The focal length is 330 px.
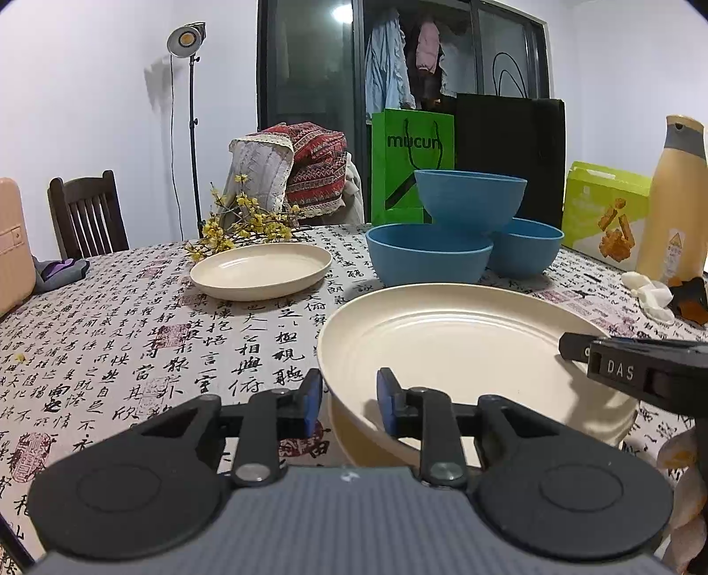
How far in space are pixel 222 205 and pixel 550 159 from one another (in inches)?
29.12

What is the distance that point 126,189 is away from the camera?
47.90 inches

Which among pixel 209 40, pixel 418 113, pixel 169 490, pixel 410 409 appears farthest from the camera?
pixel 209 40

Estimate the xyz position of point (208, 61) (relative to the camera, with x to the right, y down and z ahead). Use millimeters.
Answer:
(-851, -1389, 1473)

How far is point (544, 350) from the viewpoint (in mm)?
217

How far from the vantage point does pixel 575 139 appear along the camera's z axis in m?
2.313

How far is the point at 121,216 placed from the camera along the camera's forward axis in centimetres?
105.3

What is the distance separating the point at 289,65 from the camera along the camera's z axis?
1.793m

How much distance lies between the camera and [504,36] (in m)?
1.951

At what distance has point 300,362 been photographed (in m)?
0.280

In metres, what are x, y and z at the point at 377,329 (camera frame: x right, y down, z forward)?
(0.019, 0.025, 0.233)

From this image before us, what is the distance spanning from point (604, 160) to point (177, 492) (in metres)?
3.329

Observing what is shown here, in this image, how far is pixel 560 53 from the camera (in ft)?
6.463

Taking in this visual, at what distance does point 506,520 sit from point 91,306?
1.795ft

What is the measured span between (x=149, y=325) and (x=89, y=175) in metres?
1.007

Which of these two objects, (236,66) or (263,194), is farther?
(236,66)

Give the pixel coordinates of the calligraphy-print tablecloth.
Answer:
[132,345]

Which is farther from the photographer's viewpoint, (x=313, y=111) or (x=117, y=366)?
(x=313, y=111)
